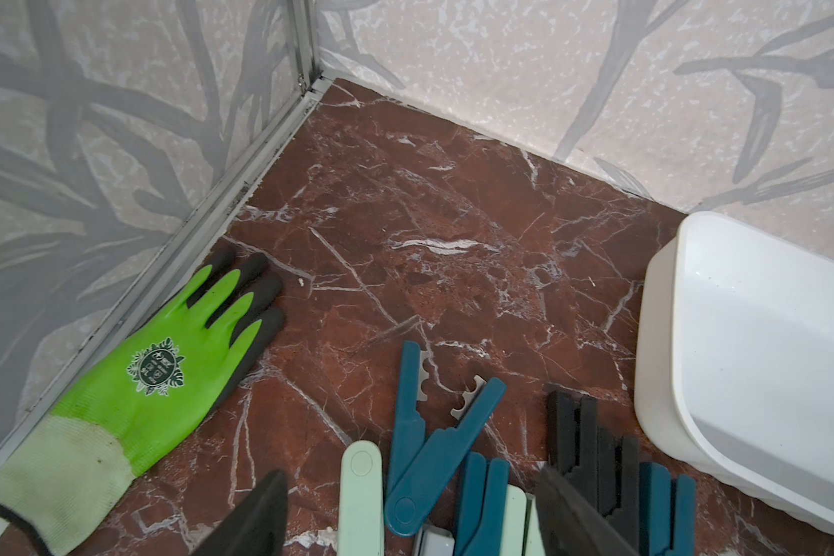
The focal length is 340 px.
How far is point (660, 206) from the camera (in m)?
0.45
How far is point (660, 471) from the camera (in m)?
0.29
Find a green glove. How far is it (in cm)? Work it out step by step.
Location: (140, 400)
Edges: (101, 360), (181, 441)
Apparent size = √((181 − 101)² + (441 − 360)²) = 114 px
True size ≈ 9.1 cm
Depth = focal length × true size ÷ apparent size = 340 × 9.1 ÷ 114 = 27.1 cm
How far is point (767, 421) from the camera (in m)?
0.34
